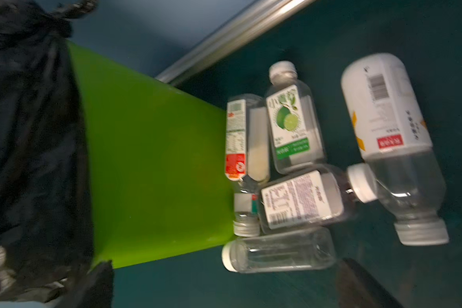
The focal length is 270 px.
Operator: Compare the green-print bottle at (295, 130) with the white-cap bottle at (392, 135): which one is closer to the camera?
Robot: The white-cap bottle
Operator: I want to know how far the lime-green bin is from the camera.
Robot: 335 millimeters
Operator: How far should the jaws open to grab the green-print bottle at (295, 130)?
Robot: 65 millimeters
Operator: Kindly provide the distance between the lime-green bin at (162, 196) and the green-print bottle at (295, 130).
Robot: 197 millimeters
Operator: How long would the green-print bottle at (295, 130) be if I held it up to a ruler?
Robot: 156 millimeters
